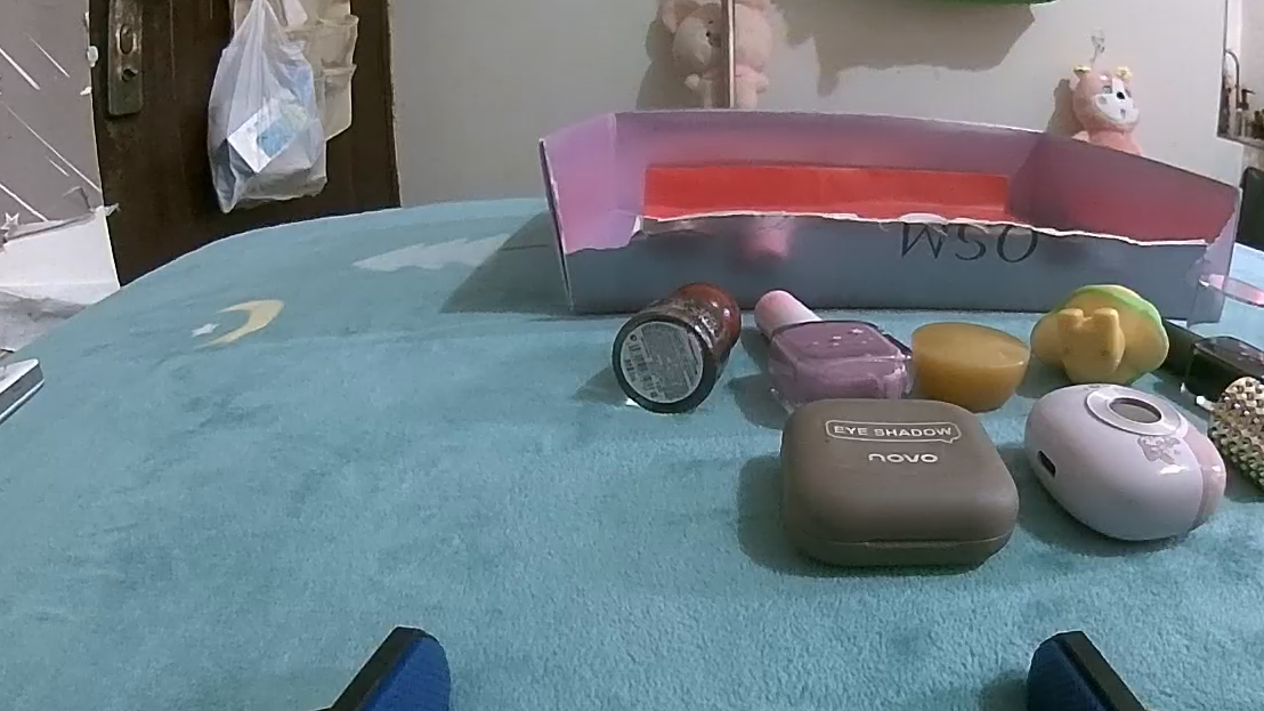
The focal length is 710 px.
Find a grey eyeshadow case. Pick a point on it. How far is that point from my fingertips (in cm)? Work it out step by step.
Where the fingertips would meet: pixel (733, 622), depth ≈ 13.1 cm
Grey eyeshadow case: pixel (883, 479), depth ≈ 13.7 cm
Forward = object depth - fingertip depth = 13.7 - 13.1 = 0.6 cm
Right of the fingertips ≈ 3.0 cm
Down from the fingertips ≈ -2.7 cm
Straight-line distance = √(forward² + right² + down²) = √(0.6² + 3.0² + (-2.7)²) = 4.1 cm
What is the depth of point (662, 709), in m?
0.107
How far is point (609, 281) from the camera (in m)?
0.256
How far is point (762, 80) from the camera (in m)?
1.122
